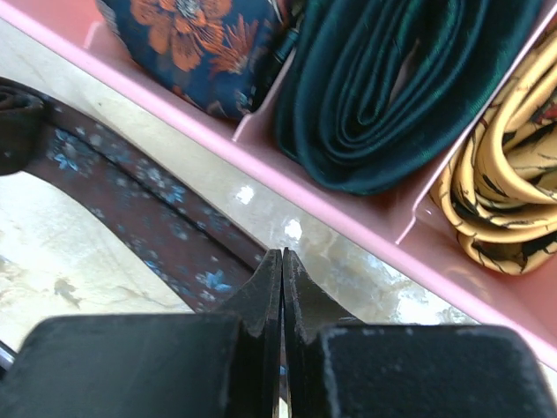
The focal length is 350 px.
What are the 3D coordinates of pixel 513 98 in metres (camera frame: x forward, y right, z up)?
(0.096, 0.066, 0.031)

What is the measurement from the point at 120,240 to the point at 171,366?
207 millimetres

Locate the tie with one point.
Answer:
(146, 205)

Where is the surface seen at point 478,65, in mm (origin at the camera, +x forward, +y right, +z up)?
(106, 62, 45)

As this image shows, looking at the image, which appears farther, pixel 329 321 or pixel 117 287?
pixel 117 287

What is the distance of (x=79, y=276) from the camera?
9.00 inches

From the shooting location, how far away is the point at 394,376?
0.030 m

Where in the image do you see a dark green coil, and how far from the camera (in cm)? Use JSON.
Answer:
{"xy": [384, 86], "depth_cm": 13.4}

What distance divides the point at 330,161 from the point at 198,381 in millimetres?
101

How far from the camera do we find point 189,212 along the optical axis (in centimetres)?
19.8

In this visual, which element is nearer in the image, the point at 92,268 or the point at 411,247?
the point at 411,247

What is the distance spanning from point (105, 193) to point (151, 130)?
46mm

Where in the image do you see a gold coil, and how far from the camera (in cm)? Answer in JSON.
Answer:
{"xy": [516, 192], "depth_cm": 9.9}

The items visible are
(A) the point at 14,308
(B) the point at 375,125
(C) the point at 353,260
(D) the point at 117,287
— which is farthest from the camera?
(A) the point at 14,308

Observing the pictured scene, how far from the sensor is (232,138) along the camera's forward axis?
0.109 metres

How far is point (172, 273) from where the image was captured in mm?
204

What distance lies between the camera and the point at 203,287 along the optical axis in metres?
0.198

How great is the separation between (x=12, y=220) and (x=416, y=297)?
0.852 feet

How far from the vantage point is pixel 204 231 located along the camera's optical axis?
0.651ft

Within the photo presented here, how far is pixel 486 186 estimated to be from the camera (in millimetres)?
113
